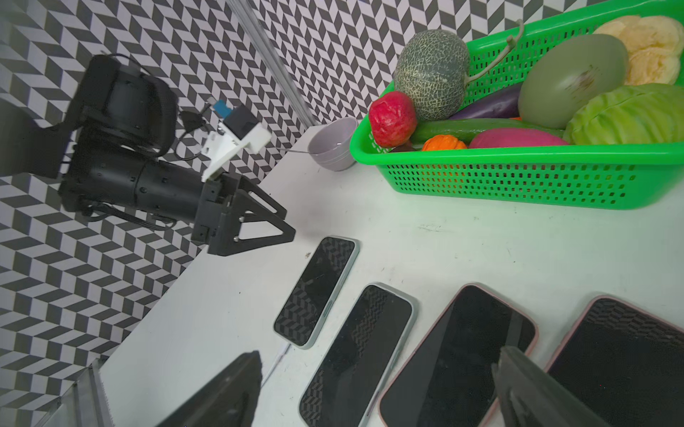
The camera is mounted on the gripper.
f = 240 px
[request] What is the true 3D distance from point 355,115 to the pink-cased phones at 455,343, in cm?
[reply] Straight line: 56.9 cm.
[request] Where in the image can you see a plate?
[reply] I can't spot any plate.
